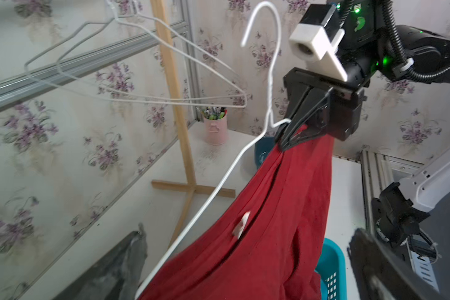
Determine the displacement, expressed in the gripper frame, that brings the fingertips to the teal basket at pixel 331,261.
right by 17.1cm, down by 34.7cm and forward by 19.9cm
